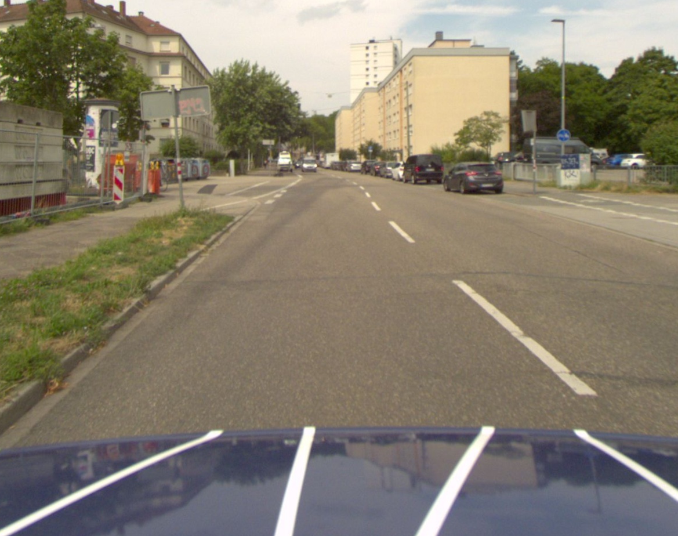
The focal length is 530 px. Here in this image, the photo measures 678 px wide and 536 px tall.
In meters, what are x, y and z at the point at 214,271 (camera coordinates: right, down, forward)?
(-1.89, 0.03, 8.03)

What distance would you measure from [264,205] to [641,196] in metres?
13.9

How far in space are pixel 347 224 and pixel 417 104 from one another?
58504 millimetres

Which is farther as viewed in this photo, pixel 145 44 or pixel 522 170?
pixel 145 44

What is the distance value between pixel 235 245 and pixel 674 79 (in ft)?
236

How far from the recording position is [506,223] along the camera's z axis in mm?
12795

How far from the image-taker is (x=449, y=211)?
15824 mm

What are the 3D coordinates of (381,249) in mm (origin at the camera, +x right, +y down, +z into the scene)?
(732, -359, 9441)

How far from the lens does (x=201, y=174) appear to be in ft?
124

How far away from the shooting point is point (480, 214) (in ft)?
48.6

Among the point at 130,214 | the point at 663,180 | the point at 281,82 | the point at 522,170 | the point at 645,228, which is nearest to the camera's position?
the point at 645,228

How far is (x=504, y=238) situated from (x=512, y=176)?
24.8 meters

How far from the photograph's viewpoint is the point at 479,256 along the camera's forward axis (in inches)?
341

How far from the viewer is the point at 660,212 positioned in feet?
50.9

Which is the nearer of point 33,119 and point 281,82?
point 33,119

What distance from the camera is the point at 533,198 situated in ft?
67.6

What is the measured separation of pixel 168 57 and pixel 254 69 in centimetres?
1548

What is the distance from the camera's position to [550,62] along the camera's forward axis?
2762 inches

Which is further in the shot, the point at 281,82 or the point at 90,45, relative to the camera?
the point at 281,82

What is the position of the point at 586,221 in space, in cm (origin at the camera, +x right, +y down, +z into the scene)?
(592, -118, 1306)

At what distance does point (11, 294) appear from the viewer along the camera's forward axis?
5749 mm

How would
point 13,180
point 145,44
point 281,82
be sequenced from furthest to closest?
point 145,44 → point 281,82 → point 13,180

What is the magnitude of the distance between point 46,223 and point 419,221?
28.3ft
